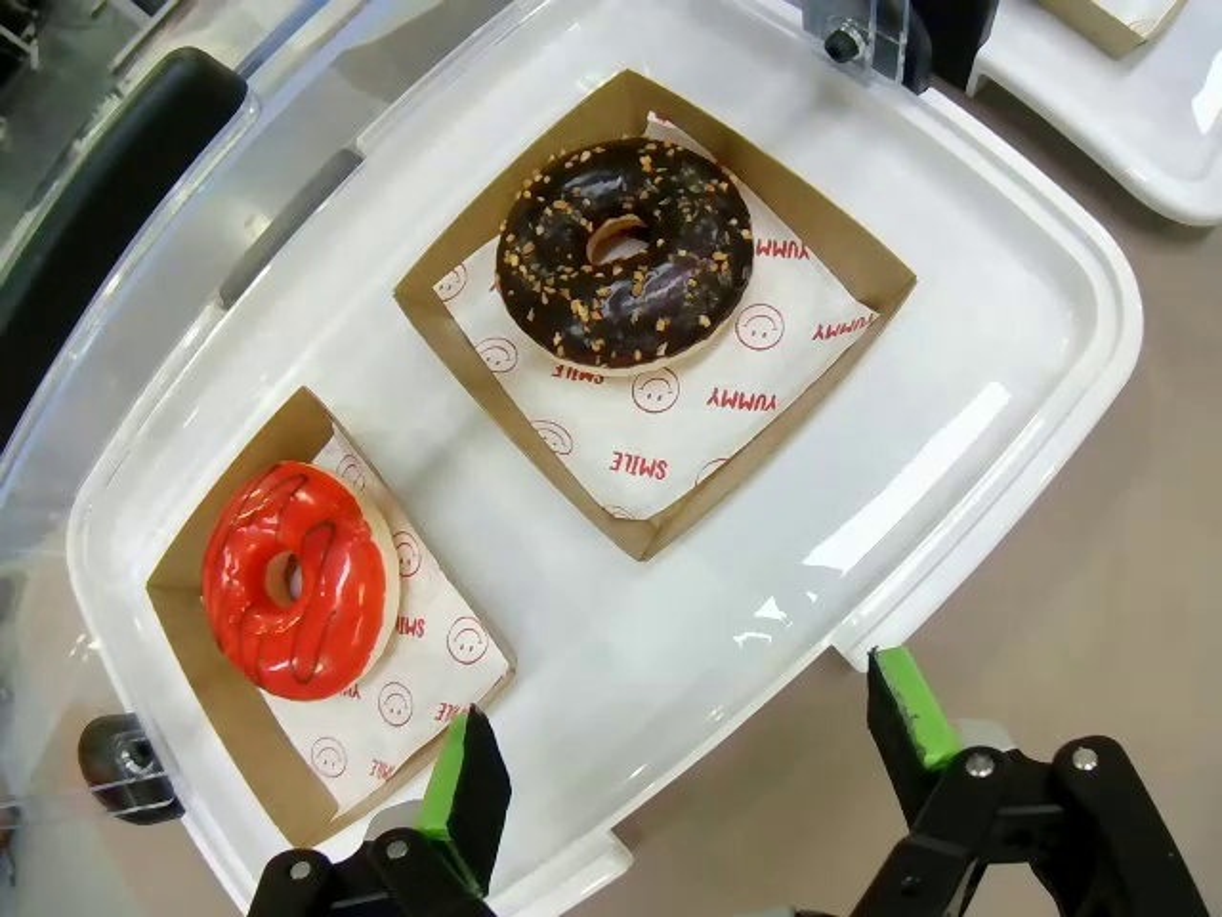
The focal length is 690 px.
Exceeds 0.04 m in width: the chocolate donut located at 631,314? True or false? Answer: True.
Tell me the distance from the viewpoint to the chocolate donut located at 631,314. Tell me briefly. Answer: 0.225 m from the camera.
